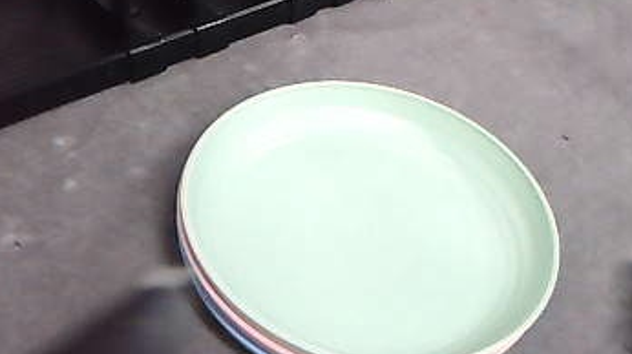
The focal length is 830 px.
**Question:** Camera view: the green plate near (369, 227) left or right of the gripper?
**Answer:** Left for the green plate near (369, 227).

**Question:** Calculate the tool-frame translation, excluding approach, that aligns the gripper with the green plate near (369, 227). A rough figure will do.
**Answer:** It's 2 cm to the left and 17 cm down.

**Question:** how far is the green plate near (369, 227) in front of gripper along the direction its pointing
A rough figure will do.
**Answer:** Estimated 31 cm.

